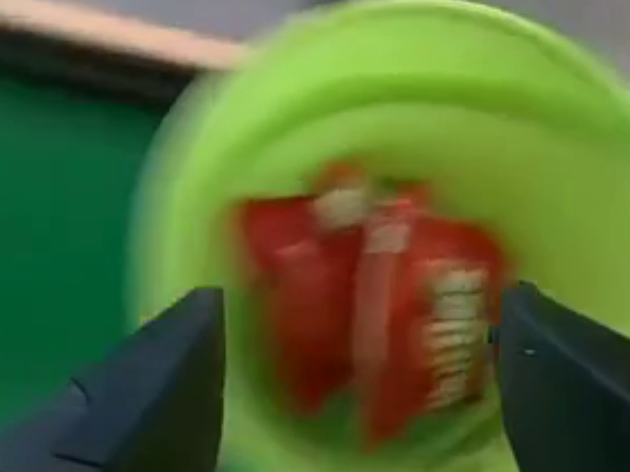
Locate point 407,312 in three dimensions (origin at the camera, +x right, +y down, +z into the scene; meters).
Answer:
(0.031, 0.025, 0.249)

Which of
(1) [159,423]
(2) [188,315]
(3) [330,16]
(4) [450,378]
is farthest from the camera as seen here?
(4) [450,378]

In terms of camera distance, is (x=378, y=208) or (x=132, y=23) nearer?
(x=378, y=208)

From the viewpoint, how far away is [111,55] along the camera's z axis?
0.314 meters

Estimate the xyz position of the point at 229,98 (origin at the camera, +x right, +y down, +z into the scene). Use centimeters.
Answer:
(-2.5, -3.9, 20.8)

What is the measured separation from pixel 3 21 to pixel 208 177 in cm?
15.9

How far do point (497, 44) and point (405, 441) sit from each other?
0.462 ft

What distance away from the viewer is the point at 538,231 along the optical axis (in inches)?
10.06

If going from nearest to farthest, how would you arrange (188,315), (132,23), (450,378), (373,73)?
(188,315), (373,73), (450,378), (132,23)

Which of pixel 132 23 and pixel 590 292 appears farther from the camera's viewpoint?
pixel 132 23

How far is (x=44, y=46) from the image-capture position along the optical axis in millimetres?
313

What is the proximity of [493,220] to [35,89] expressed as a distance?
206 mm

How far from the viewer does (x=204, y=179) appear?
0.217 metres

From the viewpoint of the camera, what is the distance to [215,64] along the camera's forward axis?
1.046 feet

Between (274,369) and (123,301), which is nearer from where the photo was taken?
(274,369)

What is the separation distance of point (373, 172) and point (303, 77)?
0.215ft

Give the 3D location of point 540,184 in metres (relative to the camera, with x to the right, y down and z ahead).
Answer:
(0.076, -0.018, 0.250)

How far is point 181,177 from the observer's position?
0.197 meters

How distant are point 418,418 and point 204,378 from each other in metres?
0.191

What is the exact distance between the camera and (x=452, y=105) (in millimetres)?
250

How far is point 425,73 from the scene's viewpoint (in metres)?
0.236

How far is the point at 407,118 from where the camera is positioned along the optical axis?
0.263 meters

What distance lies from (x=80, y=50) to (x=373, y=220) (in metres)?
0.154
